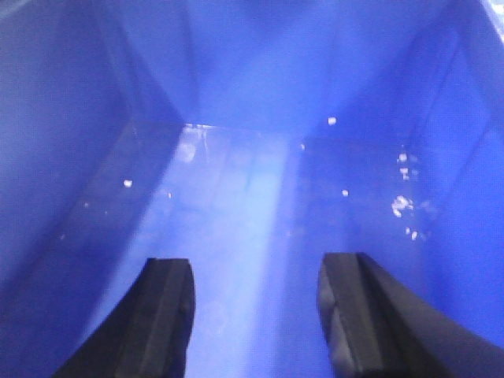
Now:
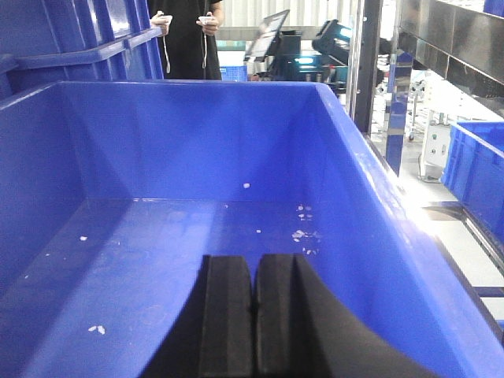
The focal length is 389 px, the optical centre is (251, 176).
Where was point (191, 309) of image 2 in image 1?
on the gripper
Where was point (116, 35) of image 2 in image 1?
out of view
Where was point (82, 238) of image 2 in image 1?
[126, 182]
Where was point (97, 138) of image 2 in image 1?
[137, 45]
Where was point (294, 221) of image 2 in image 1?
[393, 180]
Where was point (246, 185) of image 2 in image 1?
[333, 120]
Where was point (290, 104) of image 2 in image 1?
[423, 8]
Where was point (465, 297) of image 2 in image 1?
out of view
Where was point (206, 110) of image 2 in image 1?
[289, 13]
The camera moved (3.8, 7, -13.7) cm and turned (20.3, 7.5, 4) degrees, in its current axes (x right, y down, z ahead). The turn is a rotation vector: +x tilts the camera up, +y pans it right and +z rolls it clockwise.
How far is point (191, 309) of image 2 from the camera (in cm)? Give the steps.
Same point in image 1: it moves with the camera, so can't triangulate
Depth by eye ≈ 9.1 cm
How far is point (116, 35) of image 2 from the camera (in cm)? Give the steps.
Same point in image 1: out of view, so can't triangulate
Depth by eye ≈ 61.6 cm
